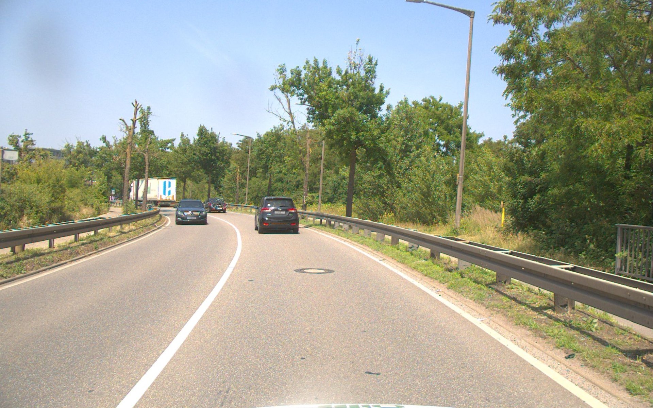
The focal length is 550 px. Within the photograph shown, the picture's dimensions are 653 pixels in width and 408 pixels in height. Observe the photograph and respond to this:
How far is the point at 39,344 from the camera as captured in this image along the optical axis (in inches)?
229

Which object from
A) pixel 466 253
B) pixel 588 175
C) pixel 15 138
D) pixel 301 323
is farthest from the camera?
pixel 15 138

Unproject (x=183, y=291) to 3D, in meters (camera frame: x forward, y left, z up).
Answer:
(9.05, 2.44, -1.42)

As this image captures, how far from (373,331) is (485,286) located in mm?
2972

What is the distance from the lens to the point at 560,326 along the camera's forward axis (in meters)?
6.00

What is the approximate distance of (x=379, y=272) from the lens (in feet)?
37.8

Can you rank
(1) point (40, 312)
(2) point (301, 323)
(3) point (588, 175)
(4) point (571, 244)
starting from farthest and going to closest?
(4) point (571, 244) → (3) point (588, 175) → (1) point (40, 312) → (2) point (301, 323)

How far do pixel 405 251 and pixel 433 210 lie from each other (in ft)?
58.7

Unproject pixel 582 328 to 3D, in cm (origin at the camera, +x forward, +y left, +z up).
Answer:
(607, -276, -134)

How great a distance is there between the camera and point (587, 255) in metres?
13.0

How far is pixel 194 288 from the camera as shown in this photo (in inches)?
366

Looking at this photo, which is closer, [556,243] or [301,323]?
[301,323]

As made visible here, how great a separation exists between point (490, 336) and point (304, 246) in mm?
11658

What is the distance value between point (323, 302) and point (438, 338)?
2.25 m

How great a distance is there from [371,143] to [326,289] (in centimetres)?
1598

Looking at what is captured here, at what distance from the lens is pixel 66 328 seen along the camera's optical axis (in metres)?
6.49

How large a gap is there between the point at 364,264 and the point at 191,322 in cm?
636

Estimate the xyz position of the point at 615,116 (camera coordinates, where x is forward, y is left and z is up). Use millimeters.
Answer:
(10202, -5266, 1496)

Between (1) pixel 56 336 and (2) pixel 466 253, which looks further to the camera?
(2) pixel 466 253

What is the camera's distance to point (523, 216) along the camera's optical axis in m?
16.7

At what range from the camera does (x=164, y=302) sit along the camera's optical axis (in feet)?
26.6

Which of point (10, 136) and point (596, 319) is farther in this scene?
point (10, 136)

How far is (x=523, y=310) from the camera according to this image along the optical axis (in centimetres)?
707
